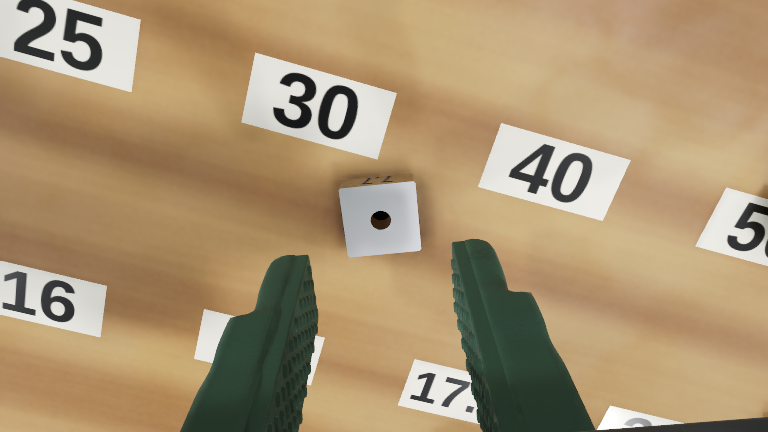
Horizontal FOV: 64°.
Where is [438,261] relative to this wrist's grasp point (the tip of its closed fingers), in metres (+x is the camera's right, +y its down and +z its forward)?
(0.019, -0.002, 0.047)

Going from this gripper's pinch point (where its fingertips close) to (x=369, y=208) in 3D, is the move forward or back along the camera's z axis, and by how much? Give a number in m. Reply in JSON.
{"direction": "forward", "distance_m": 0.031}

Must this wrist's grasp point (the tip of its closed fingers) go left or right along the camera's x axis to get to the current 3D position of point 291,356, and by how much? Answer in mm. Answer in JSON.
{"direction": "left", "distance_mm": 19}

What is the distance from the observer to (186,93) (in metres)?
0.187

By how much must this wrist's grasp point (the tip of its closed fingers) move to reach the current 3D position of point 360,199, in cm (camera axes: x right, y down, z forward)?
(-0.7, -2.2, 2.9)

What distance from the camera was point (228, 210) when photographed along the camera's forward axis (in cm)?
20.2

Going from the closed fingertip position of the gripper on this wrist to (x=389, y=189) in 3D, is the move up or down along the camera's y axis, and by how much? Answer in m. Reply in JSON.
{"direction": "up", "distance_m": 0.026}

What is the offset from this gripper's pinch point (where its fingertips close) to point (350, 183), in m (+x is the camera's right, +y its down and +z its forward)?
(-0.010, -0.028, 0.031)

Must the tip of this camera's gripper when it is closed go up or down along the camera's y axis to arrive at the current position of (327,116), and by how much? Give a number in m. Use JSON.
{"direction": "up", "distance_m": 0.048}

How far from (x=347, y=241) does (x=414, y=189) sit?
2.8 centimetres

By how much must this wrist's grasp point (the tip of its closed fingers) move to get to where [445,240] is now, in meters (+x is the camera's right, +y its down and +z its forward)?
(0.021, -0.009, 0.043)

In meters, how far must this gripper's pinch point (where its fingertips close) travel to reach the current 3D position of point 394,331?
0.063

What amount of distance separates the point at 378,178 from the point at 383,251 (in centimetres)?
2.4

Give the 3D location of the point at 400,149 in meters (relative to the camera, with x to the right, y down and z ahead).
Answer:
(0.005, -0.021, 0.194)

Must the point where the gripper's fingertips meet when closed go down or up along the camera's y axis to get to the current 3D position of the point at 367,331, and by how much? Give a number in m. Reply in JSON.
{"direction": "down", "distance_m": 0.024}

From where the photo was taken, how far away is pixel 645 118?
0.625 ft

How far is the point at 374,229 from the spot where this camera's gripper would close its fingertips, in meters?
0.036

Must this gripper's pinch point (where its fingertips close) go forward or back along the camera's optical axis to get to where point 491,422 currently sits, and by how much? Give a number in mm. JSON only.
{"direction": "back", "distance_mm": 63}

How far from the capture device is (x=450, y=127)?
0.191 meters

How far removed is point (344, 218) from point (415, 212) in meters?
0.023
